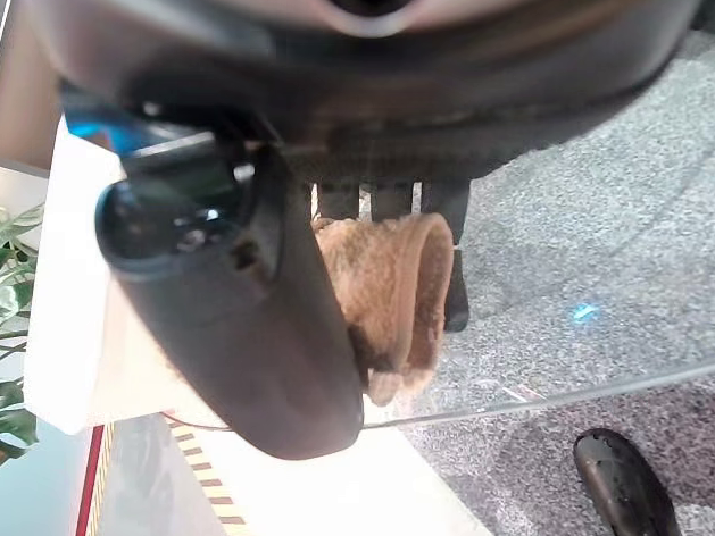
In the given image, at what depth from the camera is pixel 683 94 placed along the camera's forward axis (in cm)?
41.2

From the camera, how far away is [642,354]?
1.317 ft

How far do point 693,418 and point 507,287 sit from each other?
24.0cm

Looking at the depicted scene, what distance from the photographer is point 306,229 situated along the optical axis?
66 mm

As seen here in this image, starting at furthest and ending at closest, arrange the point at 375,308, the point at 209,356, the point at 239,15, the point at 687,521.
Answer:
the point at 687,521, the point at 375,308, the point at 209,356, the point at 239,15

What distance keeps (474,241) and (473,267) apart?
0.134ft

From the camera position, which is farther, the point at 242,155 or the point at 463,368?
the point at 463,368

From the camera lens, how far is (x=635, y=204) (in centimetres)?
42.3

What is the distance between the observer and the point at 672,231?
0.40 metres

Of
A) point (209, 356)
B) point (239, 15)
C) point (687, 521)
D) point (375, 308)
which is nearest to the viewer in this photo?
point (239, 15)

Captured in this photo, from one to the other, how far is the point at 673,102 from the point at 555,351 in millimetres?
330

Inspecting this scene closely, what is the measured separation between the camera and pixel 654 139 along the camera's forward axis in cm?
42.3

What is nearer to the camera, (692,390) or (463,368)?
(692,390)

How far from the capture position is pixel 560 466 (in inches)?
17.21

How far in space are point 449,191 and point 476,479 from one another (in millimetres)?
536

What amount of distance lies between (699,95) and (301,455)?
57.3 centimetres

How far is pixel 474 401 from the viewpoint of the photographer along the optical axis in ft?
1.65

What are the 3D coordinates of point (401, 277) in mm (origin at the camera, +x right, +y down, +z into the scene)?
(11, 2, 86)

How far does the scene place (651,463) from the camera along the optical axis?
390 millimetres

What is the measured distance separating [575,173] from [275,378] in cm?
52.3

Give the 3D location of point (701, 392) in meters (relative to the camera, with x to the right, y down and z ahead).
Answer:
(0.372, 0.135, 0.369)

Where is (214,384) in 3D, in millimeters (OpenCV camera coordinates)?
(-29, 23, 68)

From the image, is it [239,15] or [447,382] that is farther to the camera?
[447,382]
